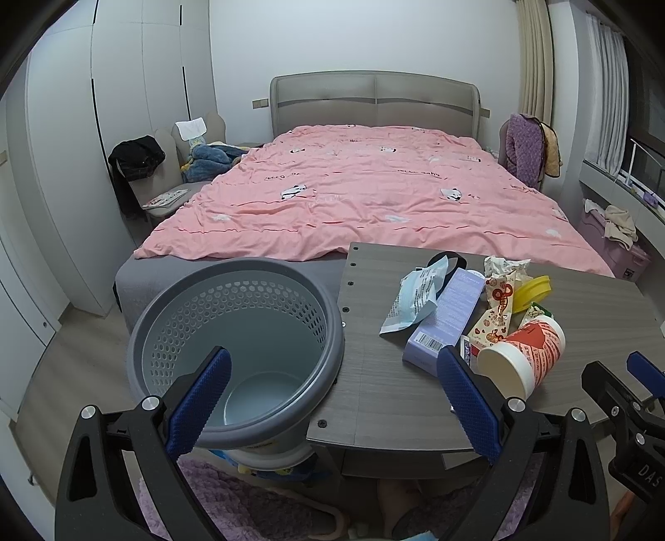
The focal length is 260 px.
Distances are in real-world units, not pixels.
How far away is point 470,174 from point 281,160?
0.96m

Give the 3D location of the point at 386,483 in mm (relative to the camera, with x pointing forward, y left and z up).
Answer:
(547, -148, -557)

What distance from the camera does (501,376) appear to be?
7.15 inches

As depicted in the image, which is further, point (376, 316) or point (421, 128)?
point (421, 128)

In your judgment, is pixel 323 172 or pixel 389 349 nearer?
pixel 389 349

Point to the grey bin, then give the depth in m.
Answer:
(237, 329), 0.413 m

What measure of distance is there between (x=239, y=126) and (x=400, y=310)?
2752 millimetres

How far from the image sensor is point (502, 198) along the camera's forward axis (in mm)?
820

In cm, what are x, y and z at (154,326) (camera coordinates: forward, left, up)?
(28.2, 24.2, -5.6)

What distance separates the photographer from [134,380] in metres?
0.20

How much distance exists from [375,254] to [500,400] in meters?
0.34

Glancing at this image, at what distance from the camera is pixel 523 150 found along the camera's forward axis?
1120mm

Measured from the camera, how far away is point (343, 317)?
304mm

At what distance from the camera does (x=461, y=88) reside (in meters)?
1.53

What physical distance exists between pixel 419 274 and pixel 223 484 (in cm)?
44.4

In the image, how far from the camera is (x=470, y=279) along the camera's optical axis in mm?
297

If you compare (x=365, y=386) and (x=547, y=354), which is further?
(x=365, y=386)

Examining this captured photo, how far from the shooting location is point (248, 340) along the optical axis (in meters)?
0.43
